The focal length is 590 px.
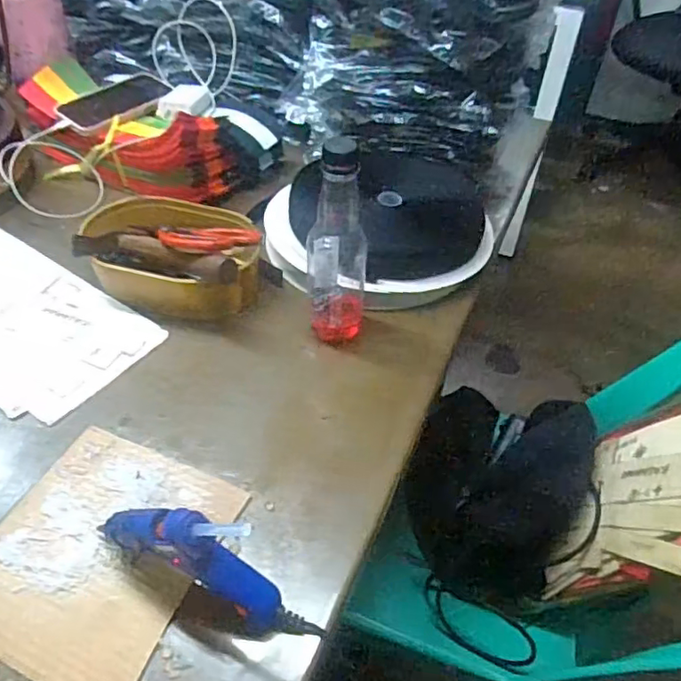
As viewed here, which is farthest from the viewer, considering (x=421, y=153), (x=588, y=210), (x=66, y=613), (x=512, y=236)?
(x=588, y=210)

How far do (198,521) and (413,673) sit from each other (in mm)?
808

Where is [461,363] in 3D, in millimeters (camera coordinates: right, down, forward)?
(304, 57, 1475)

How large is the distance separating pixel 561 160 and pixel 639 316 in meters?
0.774

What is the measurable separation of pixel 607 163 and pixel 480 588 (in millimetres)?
1792

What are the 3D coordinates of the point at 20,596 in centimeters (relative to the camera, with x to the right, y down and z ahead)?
(-22.1, 17.7, 40.7)

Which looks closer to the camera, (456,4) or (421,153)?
(456,4)

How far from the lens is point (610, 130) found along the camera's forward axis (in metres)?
2.067

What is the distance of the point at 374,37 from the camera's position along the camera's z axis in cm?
66.3

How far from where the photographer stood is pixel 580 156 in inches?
82.66

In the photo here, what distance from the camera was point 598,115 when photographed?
2098mm

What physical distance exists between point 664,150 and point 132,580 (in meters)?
2.067

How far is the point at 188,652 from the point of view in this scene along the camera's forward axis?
1.285 feet

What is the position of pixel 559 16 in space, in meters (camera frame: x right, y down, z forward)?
(0.479, -0.708, 1.287)

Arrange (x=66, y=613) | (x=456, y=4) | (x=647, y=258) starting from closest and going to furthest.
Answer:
(x=66, y=613)
(x=456, y=4)
(x=647, y=258)

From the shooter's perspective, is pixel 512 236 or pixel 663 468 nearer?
pixel 663 468

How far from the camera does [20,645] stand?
386mm

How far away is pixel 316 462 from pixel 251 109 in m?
0.549

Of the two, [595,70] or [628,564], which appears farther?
[595,70]

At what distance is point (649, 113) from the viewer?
196.0cm

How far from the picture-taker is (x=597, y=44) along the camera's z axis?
6.615ft

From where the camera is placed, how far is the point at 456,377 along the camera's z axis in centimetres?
146.1

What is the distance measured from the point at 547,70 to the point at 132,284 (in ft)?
3.853
